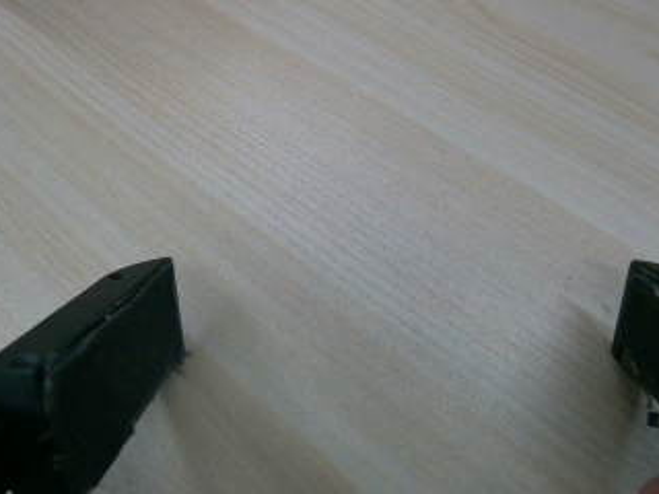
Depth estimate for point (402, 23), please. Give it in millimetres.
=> roughly 167 mm
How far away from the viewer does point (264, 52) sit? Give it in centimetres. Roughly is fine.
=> roughly 17 cm
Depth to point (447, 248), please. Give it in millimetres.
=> roughly 130 mm
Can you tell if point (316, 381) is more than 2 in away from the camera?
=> yep
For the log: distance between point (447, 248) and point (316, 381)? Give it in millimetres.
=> roughly 53 mm
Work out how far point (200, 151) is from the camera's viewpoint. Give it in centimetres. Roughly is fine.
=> roughly 15 cm
